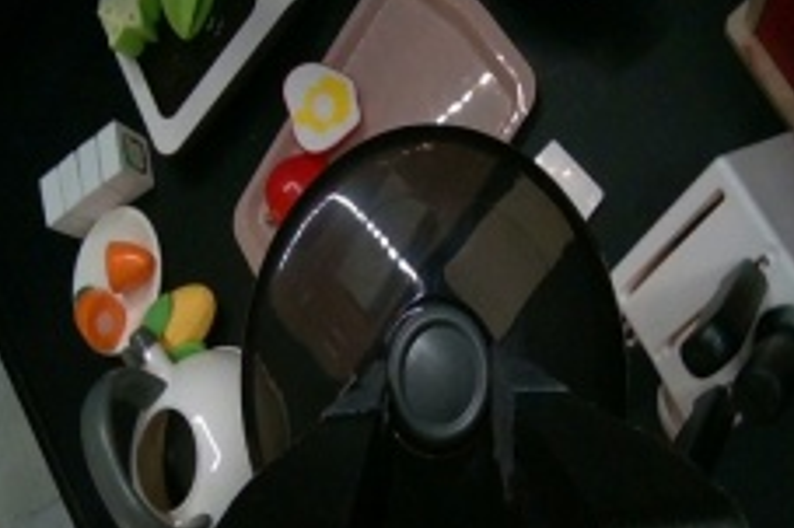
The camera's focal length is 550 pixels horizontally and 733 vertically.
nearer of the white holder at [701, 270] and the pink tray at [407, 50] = white holder
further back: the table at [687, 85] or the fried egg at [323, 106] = fried egg
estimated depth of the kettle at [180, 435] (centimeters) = 38.0
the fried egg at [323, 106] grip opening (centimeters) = 5.1
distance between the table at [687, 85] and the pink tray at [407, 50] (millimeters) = 195
